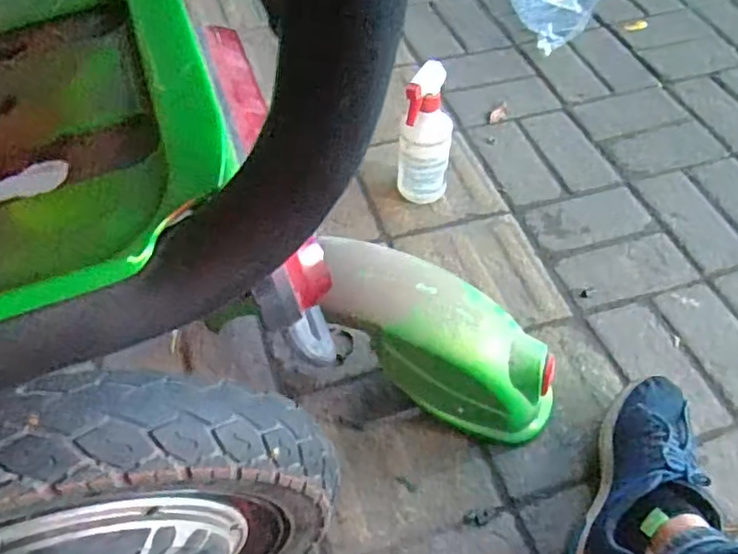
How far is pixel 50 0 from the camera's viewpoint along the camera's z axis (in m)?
0.20

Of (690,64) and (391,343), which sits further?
(690,64)

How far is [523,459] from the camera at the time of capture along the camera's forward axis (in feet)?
2.32

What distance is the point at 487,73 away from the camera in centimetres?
114.6

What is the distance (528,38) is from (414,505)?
933 mm

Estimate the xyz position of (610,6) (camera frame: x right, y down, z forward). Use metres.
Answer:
(0.484, -0.541, 1.267)

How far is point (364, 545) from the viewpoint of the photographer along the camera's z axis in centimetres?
64.3

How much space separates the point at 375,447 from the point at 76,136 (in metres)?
0.59

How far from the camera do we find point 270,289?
176mm

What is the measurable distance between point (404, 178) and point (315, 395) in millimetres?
346

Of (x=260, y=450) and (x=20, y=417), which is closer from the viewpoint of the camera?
(x=20, y=417)

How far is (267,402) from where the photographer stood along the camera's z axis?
372 millimetres

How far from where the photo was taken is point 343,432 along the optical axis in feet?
2.34

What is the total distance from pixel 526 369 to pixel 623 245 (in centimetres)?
37.5

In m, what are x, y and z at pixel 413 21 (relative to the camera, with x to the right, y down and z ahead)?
(0.088, -0.506, 1.259)

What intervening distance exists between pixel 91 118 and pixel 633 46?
1271 mm

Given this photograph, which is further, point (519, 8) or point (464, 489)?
point (519, 8)

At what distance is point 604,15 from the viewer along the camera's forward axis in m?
1.25

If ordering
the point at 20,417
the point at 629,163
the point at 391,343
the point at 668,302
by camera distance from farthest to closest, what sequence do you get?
the point at 629,163 > the point at 668,302 > the point at 391,343 > the point at 20,417

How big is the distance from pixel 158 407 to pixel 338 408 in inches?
16.95

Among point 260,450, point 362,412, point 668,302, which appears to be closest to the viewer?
point 260,450

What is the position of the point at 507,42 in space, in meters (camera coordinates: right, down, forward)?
(0.269, -0.455, 1.232)

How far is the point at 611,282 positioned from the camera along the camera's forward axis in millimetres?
868
